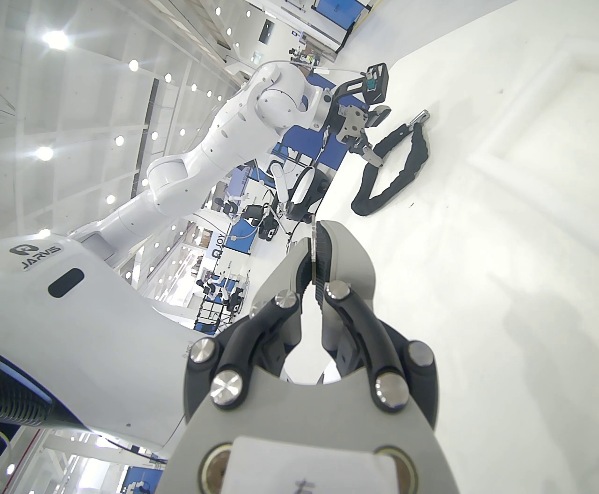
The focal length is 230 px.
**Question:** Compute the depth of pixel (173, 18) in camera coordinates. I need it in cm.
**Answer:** 335 centimetres

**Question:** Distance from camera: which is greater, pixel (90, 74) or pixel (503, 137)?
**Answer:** pixel (90, 74)

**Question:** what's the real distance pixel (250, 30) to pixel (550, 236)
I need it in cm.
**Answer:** 747 centimetres

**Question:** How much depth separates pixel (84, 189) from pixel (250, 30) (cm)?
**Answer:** 187 centimetres

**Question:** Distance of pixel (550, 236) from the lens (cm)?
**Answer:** 20 centimetres

